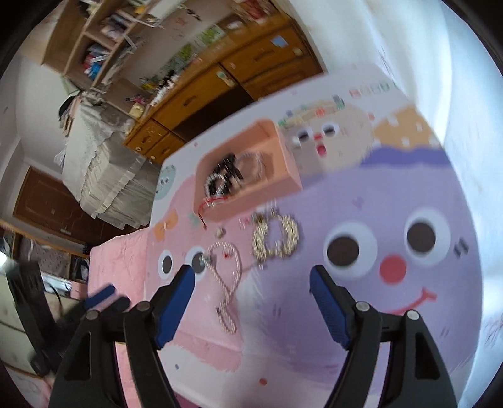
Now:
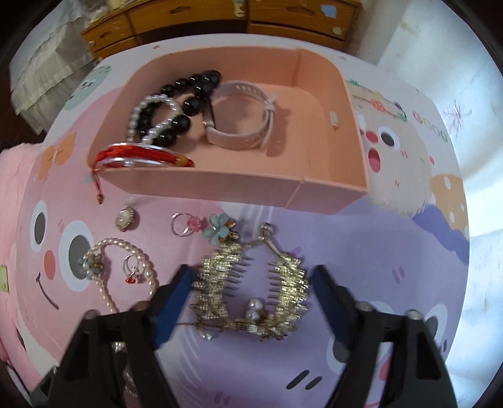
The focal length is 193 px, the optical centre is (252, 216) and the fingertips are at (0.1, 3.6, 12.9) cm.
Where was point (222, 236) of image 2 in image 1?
[257, 221]
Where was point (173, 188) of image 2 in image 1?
[233, 209]
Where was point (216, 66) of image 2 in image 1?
[230, 149]
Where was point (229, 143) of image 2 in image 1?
[250, 183]
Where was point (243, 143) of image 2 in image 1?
[255, 180]
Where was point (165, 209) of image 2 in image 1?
[235, 221]
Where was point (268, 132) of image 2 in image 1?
[261, 170]
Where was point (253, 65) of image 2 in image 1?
[244, 140]
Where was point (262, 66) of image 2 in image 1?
[248, 138]
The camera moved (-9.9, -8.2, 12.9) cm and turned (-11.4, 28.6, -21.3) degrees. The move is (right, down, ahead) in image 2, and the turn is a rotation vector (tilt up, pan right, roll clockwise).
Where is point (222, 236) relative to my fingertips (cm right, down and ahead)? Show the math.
Match in image 1: (257, 221)
Lens distortion: small
Corrected for the turn = (257, 221) rotated by (11.4, -28.6, 21.3) degrees = (160, 162)
Parallax in y = 162 - 236 = -74 px
Pixels from centre = 162 - 216 = -54 px
Depth = (focal length · move down - pixels from centre · move ahead) / parallax = (193 · (-8.2) - (-54) · 12.9) / (-74) = (-1582.6 - (-696.6)) / (-74) = -886 / (-74) = 12.0 cm
Right of the camera = (x - centre x) · depth / focal length = (222 - 252) · 12.0 / 193 = -1.9 cm
Down from the camera = (y - centre y) · depth / focal length = (236 - 216) · 12.0 / 193 = 1.2 cm
Offset = (right, down, depth) - fingertips = (-1.9, 1.2, 12.0) - (0.1, 3.6, 12.9) = (-2.0, -2.4, -0.9) cm
Between the fingers? no
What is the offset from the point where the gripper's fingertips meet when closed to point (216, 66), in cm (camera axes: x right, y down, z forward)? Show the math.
Match in image 1: (230, 149)
Lens distortion: too large to triangulate
Estimated depth ≈ 13.5 cm
Right of the camera ≈ -3.3 cm
Down from the camera ≈ -13.8 cm
Offset = (right, down, depth) - fingertips = (-3.3, -13.8, 13.5) - (0.1, 3.6, 12.9) = (-3.4, -17.4, 0.6) cm
Between the fingers? no
